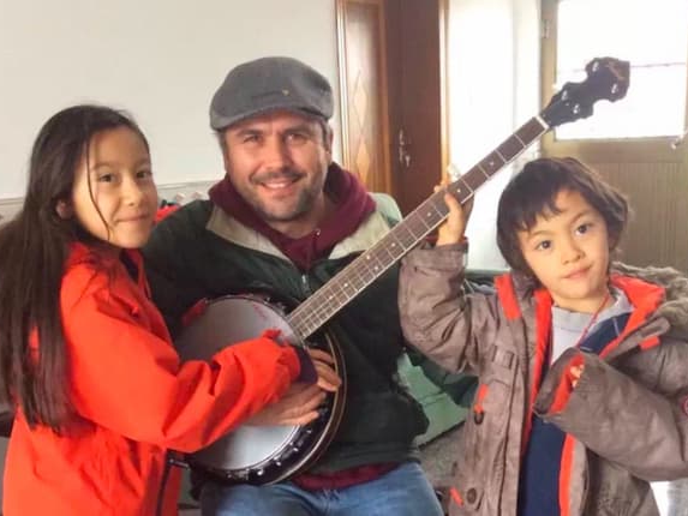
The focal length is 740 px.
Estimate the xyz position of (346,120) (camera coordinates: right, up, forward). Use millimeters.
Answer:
(12, 697, 3756)

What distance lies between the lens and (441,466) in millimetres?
2701

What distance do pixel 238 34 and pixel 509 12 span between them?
2.73m

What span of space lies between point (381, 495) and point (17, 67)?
5.25 feet

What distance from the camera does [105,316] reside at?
1.05 metres

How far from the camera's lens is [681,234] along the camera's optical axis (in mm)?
4826

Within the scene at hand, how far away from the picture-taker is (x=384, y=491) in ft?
4.65

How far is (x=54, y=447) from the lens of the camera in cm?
109

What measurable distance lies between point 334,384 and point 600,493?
1.54ft

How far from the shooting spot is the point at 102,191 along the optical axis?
1133 mm

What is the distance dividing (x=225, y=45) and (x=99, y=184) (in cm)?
188

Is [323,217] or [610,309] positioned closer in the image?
[610,309]

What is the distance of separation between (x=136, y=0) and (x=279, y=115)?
1.31 m

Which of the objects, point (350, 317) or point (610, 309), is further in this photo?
point (350, 317)

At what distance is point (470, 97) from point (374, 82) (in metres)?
0.84

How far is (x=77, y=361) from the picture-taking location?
107 centimetres

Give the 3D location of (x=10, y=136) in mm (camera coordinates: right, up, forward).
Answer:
(-963, 352, 2139)

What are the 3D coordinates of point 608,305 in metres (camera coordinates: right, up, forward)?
(0.44, -0.08, 1.22)

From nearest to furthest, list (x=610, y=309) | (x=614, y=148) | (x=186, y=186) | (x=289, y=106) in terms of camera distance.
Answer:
(x=610, y=309)
(x=289, y=106)
(x=186, y=186)
(x=614, y=148)

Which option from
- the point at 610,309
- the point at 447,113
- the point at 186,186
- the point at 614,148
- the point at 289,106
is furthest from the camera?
the point at 614,148

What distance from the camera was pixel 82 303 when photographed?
3.47 ft

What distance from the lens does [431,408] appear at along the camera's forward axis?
281 centimetres
